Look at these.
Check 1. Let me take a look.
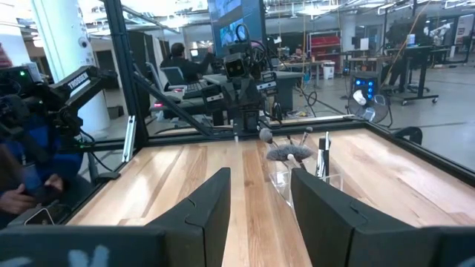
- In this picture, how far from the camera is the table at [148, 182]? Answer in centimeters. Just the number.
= 53.9
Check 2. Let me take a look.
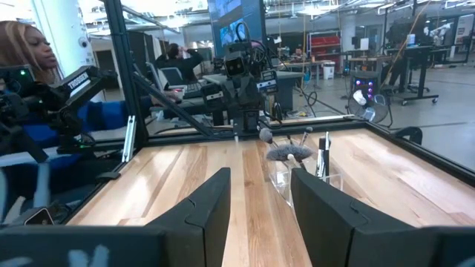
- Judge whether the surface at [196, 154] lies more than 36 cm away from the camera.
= Yes.
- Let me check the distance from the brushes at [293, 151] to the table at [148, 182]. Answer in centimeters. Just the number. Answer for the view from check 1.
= 34.4
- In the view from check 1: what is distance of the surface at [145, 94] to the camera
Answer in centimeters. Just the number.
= 77.0
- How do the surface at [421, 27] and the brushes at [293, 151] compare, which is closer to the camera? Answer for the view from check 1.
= brushes at [293, 151]
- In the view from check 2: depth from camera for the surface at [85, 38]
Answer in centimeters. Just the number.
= 352.9
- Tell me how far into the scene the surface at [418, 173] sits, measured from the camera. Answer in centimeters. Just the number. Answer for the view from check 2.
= 46.9
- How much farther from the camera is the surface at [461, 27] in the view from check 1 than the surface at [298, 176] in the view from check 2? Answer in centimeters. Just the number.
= 353.8
